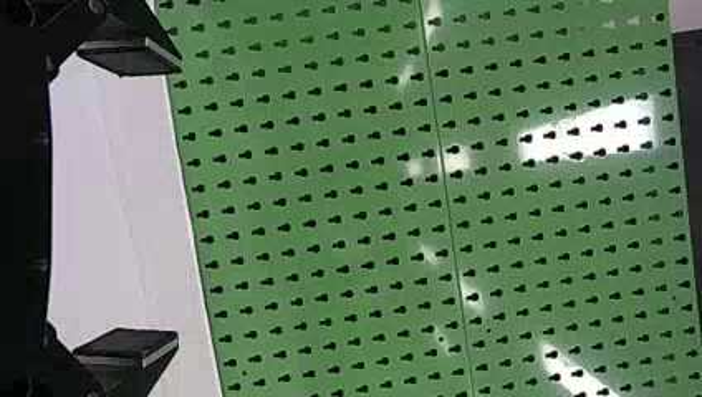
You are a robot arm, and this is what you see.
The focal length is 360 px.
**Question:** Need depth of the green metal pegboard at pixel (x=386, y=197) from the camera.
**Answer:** About 69.7 cm

